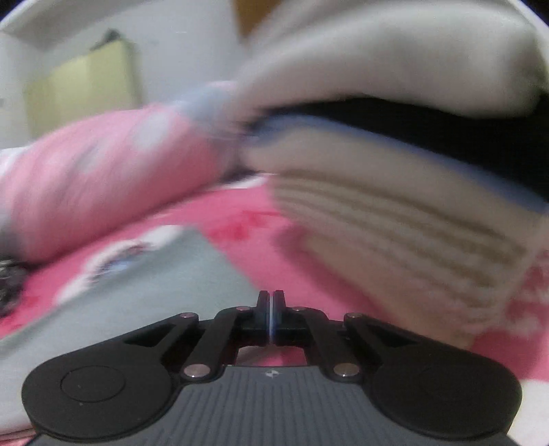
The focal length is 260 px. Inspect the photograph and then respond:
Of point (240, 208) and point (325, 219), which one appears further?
point (240, 208)

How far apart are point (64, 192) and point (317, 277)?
53.1cm

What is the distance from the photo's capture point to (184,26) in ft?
5.556

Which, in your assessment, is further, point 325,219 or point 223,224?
point 223,224

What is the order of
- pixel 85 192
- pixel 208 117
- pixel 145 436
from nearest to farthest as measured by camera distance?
pixel 145 436, pixel 85 192, pixel 208 117

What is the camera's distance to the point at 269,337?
0.094 meters

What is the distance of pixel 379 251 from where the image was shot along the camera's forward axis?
0.497ft

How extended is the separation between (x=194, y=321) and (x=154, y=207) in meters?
0.511

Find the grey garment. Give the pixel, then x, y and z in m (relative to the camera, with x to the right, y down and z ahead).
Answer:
(144,292), at (-0.148, 0.063, 0.262)

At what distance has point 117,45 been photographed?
1.338 m

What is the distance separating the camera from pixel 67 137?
44.5 cm

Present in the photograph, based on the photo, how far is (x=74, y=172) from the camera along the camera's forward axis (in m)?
0.416

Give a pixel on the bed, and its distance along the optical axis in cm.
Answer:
(240, 220), 40.8 cm

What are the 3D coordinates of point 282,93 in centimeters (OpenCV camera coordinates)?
(0.6, -9.9, 15.7)

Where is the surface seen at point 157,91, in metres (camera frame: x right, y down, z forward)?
(-1.068, -1.326, 1.900)

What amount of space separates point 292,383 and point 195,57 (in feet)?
8.466

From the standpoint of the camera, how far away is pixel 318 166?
174mm

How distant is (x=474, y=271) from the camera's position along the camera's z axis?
9.3cm

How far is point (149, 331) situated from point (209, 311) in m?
0.145
